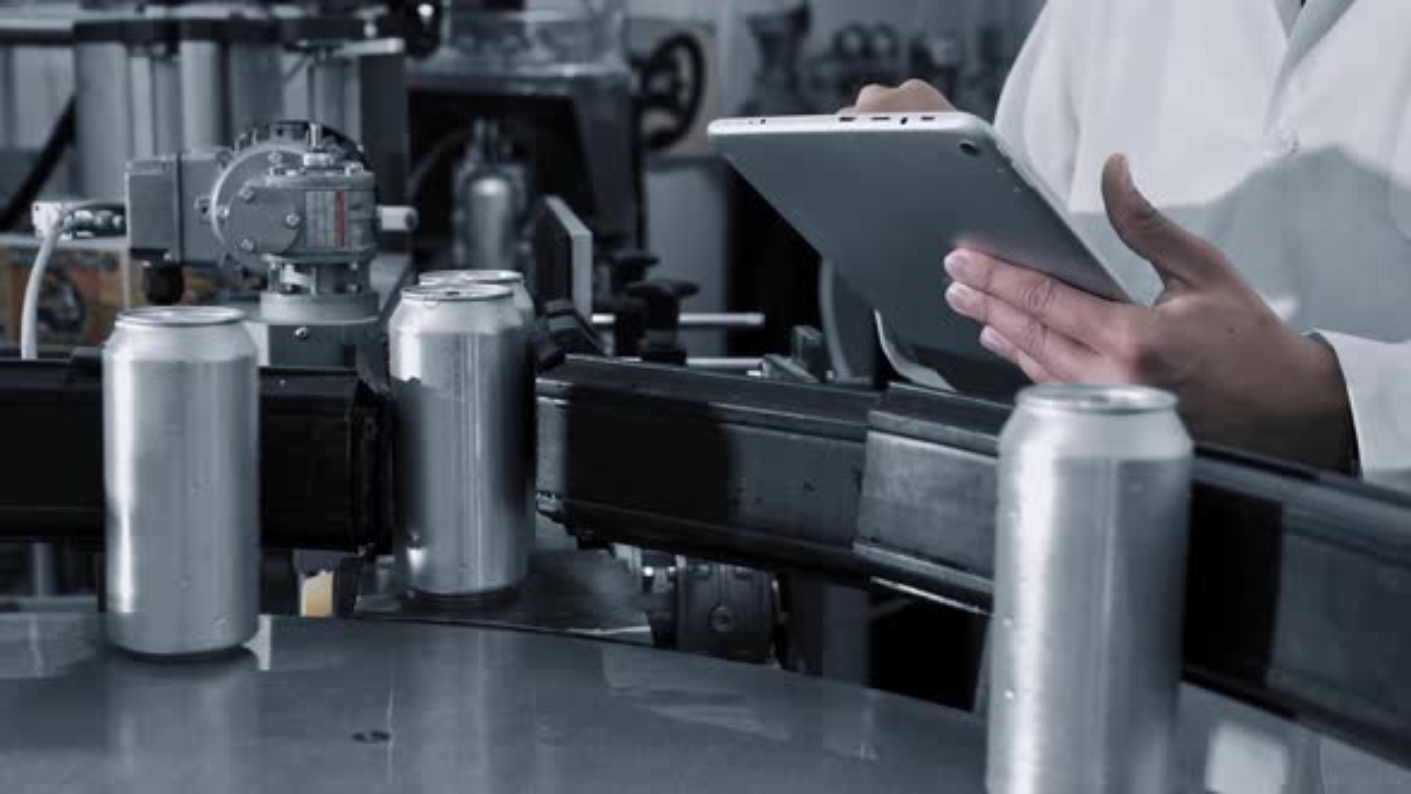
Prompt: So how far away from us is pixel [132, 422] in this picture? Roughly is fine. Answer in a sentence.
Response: The depth at pixel [132, 422] is 111 cm.

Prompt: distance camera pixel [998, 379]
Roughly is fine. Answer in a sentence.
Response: Along the camera's viewing axis, pixel [998, 379] is 143 cm out.

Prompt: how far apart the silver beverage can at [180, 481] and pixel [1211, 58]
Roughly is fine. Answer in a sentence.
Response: From the silver beverage can at [180, 481] to pixel [1211, 58] it is 71 cm.

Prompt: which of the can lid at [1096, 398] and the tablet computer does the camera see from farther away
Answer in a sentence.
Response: Comparing the can lid at [1096, 398] with the tablet computer, the object at greater depth is the tablet computer.

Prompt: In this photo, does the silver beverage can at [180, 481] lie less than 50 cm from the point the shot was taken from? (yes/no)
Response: no

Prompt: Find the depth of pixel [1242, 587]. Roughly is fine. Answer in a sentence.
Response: The camera sees pixel [1242, 587] at a depth of 99 cm.

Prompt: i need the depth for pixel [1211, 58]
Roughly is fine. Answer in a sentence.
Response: The distance from the camera to pixel [1211, 58] is 155 cm.

